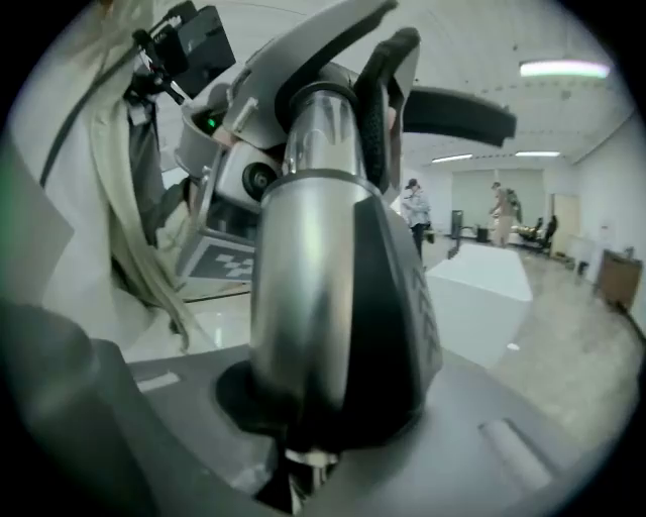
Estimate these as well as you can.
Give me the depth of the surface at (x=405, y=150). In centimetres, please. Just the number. 362.3
